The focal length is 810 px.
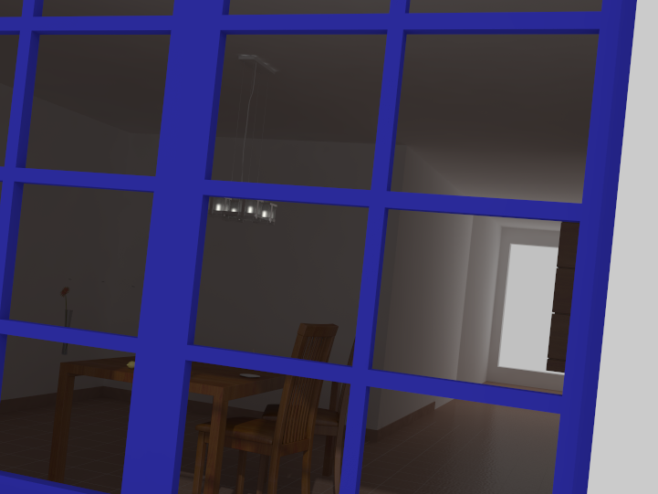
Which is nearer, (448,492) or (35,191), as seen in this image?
(448,492)

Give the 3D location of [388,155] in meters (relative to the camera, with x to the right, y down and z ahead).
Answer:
(0.11, -0.17, 1.53)

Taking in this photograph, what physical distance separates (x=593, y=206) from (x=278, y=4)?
2617 millimetres

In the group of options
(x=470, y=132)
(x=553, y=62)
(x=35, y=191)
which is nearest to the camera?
(x=553, y=62)

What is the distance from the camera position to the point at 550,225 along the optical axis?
12111mm

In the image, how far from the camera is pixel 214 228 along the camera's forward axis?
7.35m

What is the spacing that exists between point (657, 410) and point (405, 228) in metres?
5.79

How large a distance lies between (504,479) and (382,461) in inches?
34.9

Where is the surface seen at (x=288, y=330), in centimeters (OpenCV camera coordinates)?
(-35, 73, 704)

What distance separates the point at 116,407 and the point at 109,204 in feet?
6.06

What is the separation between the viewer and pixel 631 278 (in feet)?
4.24

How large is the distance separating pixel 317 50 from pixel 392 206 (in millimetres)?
3021

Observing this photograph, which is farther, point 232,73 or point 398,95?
point 232,73

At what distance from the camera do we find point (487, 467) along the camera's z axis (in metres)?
6.11

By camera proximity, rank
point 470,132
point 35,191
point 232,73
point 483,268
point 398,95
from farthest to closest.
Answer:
point 483,268 → point 35,191 → point 470,132 → point 232,73 → point 398,95

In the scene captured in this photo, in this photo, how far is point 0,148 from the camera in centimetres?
612

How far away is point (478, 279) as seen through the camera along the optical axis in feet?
36.9

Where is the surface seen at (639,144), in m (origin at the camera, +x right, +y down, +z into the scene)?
(0.50, -0.16, 1.31)

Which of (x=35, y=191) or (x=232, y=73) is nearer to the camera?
(x=232, y=73)

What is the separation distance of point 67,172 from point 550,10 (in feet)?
7.83

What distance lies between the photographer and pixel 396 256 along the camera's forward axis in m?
6.82

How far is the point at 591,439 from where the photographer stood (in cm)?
137

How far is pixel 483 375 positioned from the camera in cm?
1257
